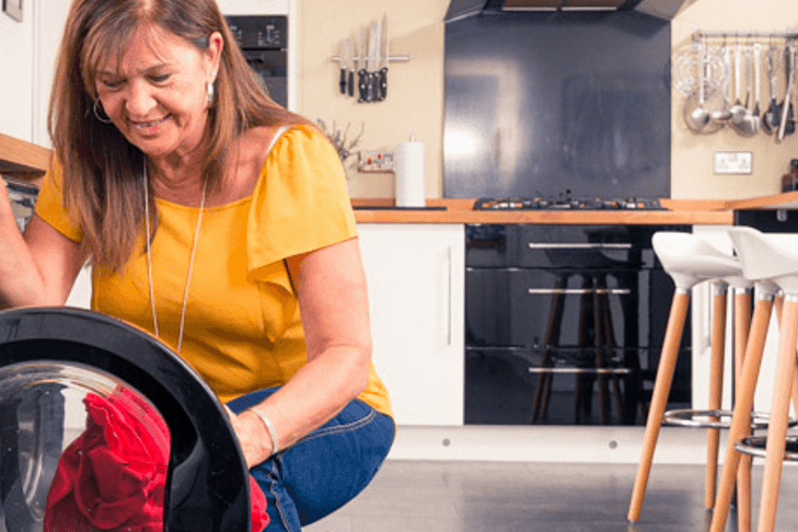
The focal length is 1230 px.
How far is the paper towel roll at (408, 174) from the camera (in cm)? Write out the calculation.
Edge pixels: (409, 140), (410, 208)
Actual span parallel to the image plane ≈ 23.2 cm
Span in the image = √((410 − 409)² + (208 − 140)²) = 68 px
Depth = focal length × actual span ÷ span in the image = 1230 × 23.2 ÷ 68 = 419.6 cm
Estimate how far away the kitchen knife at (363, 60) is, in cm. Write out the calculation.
Edge pixels: (364, 28), (362, 101)
Actual span parallel to the image plane ≈ 26.4 cm
Span in the image = √((364 − 362)² + (101 − 28)²) = 73 px
Depth = focal length × actual span ÷ span in the image = 1230 × 26.4 ÷ 73 = 444.8 cm
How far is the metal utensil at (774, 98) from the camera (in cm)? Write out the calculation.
Edge pixels: (779, 47), (775, 140)
Actual span parallel to the image plane ≈ 33.3 cm
Span in the image = √((779 − 775)² + (140 − 47)²) = 93 px
Depth = focal length × actual span ÷ span in the image = 1230 × 33.3 ÷ 93 = 440.4 cm
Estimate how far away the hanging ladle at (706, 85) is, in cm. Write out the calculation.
Edge pixels: (702, 38), (704, 133)
Actual span parallel to the image plane ≈ 34.0 cm
Span in the image = √((704 − 702)² + (133 − 38)²) = 95 px
Depth = focal length × actual span ÷ span in the image = 1230 × 34.0 ÷ 95 = 440.2 cm
